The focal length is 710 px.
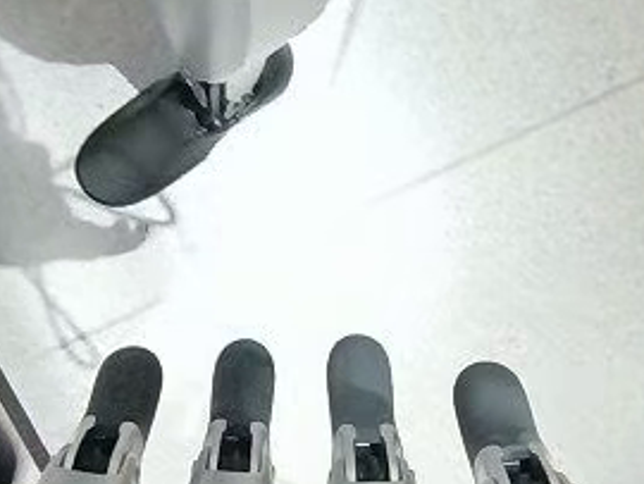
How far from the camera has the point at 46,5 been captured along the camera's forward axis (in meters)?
0.52

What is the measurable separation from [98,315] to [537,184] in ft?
1.16

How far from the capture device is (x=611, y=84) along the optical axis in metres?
0.59

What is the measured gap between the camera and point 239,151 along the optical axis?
0.55 m

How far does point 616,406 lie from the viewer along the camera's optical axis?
613 millimetres

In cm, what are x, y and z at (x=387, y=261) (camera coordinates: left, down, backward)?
(-5.1, 1.7, -57.5)

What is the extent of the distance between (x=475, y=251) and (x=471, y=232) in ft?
0.05

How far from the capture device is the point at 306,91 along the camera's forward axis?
55.6 centimetres

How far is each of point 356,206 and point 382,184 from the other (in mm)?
25

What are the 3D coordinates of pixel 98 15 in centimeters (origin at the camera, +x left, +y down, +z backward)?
(15.6, -15.5, -52.3)

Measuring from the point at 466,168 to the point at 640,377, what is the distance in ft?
0.75

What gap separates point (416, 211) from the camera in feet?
1.89

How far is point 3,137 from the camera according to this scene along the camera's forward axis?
514 mm

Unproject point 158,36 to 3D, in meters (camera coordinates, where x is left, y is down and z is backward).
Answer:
(0.116, -0.141, -0.530)

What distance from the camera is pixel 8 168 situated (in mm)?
516

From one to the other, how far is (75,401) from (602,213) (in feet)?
1.43

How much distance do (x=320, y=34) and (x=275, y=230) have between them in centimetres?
14.1

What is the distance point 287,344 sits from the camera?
0.56 metres
